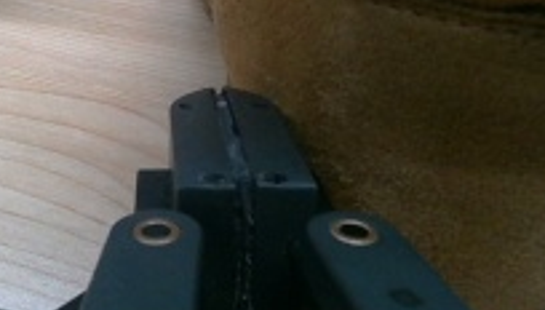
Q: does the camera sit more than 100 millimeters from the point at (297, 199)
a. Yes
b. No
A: b
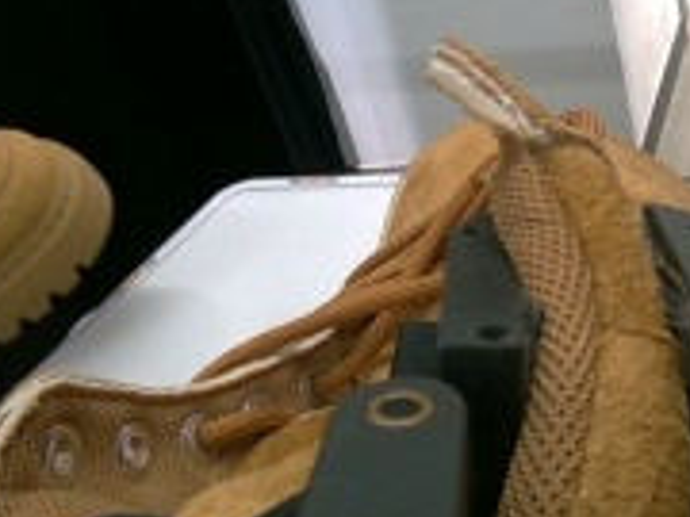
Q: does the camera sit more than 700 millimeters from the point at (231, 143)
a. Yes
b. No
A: a
